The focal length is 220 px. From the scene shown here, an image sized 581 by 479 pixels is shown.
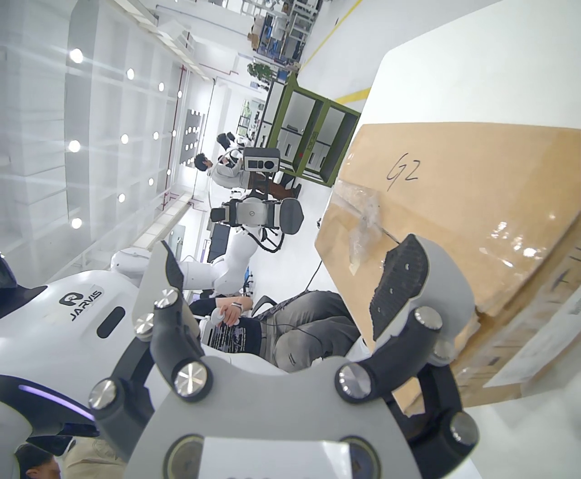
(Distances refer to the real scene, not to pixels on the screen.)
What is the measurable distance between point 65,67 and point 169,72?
9.327 ft

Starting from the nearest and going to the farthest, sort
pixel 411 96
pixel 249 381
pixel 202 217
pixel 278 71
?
pixel 249 381, pixel 411 96, pixel 278 71, pixel 202 217

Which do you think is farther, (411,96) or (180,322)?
(411,96)

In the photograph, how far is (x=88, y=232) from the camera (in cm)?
432.8

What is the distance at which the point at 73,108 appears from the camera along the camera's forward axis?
3.472 meters

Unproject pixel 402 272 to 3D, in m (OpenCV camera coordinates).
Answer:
(0.043, 0.016, 0.081)

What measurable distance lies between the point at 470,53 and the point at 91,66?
223.60 inches

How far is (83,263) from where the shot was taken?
4.245m

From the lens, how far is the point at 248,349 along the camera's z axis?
101.1cm

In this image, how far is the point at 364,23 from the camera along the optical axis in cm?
236.4

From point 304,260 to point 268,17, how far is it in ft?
17.757

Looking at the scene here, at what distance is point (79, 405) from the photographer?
29.1cm

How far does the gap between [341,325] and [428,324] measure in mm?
949

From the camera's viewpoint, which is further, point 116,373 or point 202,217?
point 202,217

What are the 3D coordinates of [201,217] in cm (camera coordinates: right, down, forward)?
(-236.4, -33.6, 592.7)

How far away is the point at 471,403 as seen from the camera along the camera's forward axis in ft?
0.601

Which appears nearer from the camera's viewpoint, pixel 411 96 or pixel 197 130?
pixel 411 96

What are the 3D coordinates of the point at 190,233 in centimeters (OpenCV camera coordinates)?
(-266.4, 11.2, 588.4)

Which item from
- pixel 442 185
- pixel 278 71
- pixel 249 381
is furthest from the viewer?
pixel 278 71

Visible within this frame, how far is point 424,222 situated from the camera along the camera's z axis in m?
0.195

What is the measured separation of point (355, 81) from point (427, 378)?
2818mm

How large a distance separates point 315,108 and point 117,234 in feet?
17.964

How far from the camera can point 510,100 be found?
0.276m
